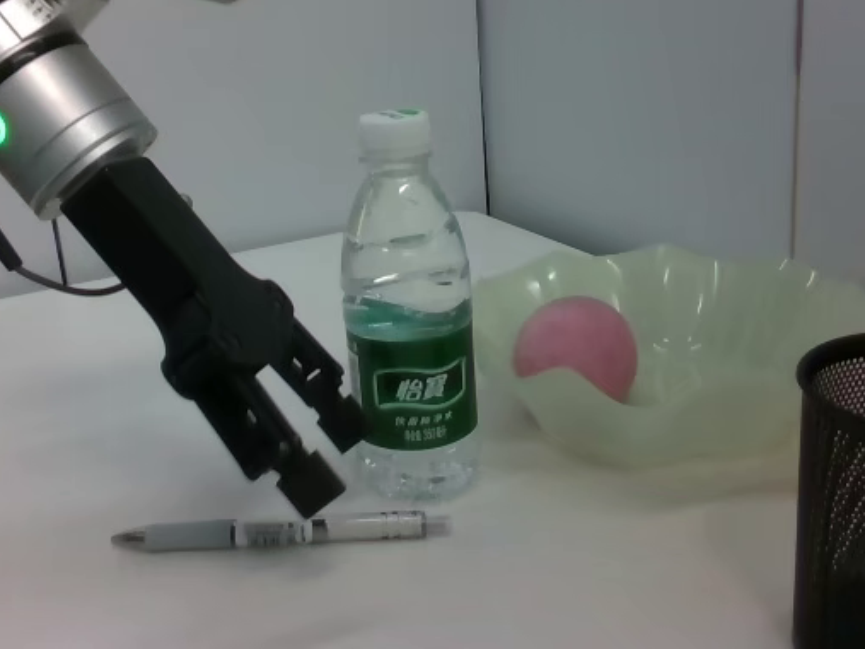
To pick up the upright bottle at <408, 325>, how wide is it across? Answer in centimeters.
Approximately 5.8 centimeters.
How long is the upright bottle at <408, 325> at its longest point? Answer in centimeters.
Approximately 18.1 centimeters.
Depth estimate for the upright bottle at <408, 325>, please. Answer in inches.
Approximately 18.0 inches.
